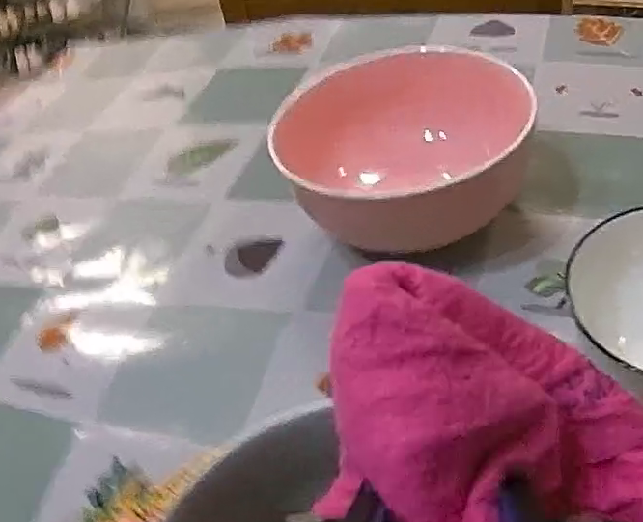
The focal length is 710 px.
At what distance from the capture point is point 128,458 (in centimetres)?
37.7

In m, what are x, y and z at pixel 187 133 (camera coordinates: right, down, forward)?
(-0.118, -0.111, 0.618)

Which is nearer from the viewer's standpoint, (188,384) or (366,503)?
(366,503)

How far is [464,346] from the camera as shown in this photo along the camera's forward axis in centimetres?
12.4

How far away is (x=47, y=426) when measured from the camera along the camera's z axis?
0.410 metres

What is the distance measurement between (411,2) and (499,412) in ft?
2.293

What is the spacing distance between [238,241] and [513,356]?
0.373 meters

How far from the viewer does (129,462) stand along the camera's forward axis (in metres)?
0.376

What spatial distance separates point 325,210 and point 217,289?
10.3cm

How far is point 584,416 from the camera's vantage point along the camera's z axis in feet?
0.406

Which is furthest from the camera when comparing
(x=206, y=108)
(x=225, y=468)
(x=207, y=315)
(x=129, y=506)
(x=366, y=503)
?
(x=206, y=108)

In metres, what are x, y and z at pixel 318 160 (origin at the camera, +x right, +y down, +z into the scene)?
(-0.003, -0.065, 0.465)

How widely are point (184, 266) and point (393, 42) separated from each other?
0.310 meters

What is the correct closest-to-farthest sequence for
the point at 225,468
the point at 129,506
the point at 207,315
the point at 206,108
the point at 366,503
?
the point at 366,503 → the point at 225,468 → the point at 129,506 → the point at 207,315 → the point at 206,108

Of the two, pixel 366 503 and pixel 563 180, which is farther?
pixel 563 180

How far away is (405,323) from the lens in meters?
0.125

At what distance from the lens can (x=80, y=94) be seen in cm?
75.1

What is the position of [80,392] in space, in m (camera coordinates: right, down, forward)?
(-0.150, 0.077, 0.423)

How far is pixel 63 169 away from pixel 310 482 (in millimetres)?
473

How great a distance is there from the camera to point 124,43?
82.6 centimetres

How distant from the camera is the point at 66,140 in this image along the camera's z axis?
679mm

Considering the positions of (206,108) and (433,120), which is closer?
(433,120)

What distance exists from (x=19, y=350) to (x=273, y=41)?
1.349 feet
